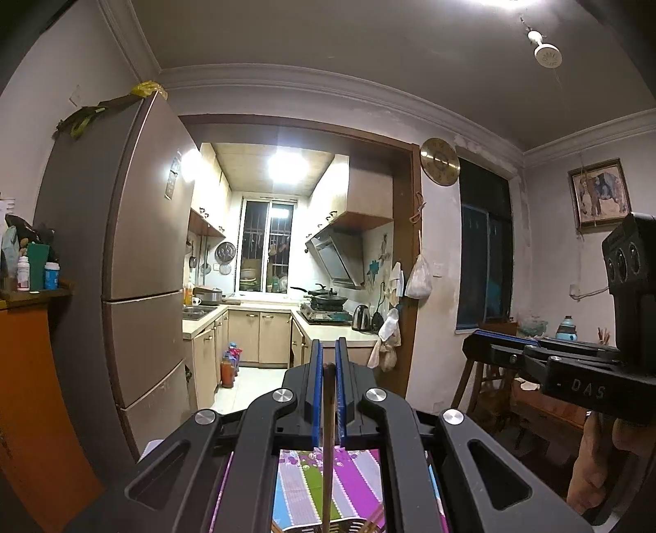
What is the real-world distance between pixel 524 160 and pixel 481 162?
0.637 metres

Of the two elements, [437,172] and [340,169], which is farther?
[340,169]

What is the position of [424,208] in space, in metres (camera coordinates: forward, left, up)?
(1.481, -0.624, 0.453)

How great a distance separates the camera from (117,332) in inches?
21.44

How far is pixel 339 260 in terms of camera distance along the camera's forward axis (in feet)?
7.970

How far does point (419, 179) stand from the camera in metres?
1.471

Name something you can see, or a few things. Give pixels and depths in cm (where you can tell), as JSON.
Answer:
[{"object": "wooden chair", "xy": [484, 381], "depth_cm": 157.2}, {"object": "brown wooden chopstick", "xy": [326, 443]}, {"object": "metal utensil holder", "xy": [348, 524]}]

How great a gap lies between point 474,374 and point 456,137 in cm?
185.4

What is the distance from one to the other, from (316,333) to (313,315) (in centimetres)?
37.6

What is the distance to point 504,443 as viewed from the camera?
1.275 meters

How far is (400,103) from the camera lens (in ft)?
4.599

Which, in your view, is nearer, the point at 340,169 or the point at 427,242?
the point at 427,242

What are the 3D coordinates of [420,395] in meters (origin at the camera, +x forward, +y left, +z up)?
(1.507, -0.636, -0.792)

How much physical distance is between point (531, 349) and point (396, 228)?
166.5cm

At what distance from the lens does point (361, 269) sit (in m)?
2.325

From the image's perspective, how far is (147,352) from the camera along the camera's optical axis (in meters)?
0.720

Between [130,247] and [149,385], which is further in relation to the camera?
[149,385]

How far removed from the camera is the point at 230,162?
230.7cm
